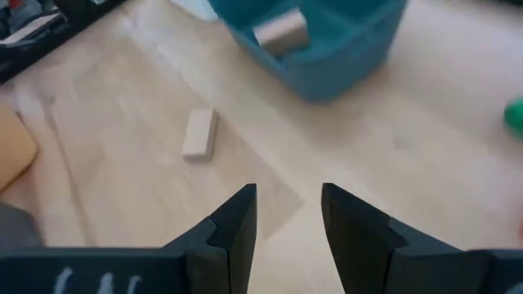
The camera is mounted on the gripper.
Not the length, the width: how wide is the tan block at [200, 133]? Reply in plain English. Best guess: 3.1 cm.
